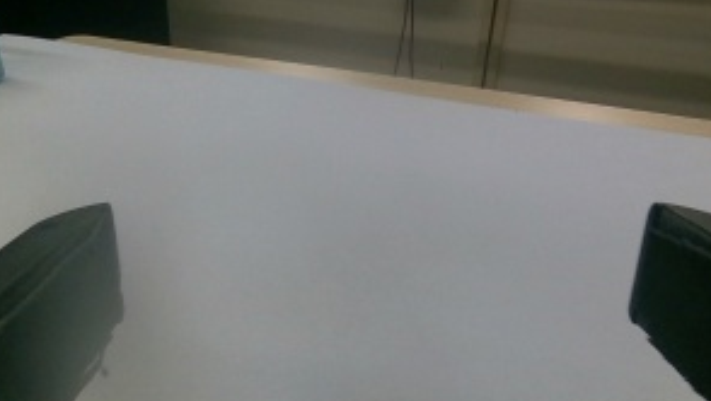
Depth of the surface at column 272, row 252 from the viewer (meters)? 0.262 meters
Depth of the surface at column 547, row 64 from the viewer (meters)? 1.437 meters
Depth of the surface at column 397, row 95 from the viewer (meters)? 0.450 meters
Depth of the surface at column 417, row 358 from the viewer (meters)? 0.209 meters
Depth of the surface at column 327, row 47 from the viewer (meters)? 1.578 meters
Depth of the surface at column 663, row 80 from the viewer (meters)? 1.357 meters
